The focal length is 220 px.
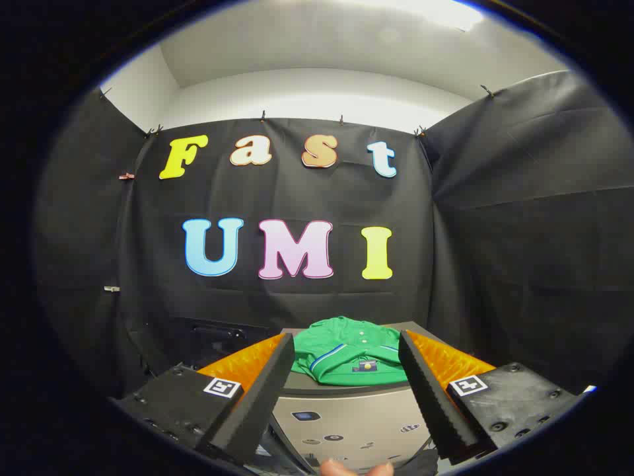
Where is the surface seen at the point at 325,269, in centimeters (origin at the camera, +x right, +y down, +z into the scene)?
(4.0, 16.9, 100.5)

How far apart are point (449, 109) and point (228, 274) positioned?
78.42 inches

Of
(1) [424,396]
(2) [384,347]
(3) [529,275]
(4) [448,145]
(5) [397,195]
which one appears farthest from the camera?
(5) [397,195]

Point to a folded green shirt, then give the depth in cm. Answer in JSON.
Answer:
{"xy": [350, 357], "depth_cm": 35.1}

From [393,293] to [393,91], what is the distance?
5.317ft

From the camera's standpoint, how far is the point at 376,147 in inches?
45.06

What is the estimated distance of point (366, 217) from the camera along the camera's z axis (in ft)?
3.539

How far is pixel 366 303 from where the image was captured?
0.993 m

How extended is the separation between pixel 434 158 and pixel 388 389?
1231mm

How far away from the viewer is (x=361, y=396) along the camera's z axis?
10.83 inches

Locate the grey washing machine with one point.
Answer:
[350,413]

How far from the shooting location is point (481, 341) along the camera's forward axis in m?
0.606

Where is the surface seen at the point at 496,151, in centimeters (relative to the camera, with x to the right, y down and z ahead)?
(68.3, -41.5, 56.4)

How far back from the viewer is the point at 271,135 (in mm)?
1111

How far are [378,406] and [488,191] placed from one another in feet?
2.934

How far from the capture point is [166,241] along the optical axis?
3.047 feet

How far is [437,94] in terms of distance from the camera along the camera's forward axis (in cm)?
113.7

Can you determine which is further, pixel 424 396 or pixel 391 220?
pixel 391 220

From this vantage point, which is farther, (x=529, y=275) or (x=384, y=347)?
(x=529, y=275)
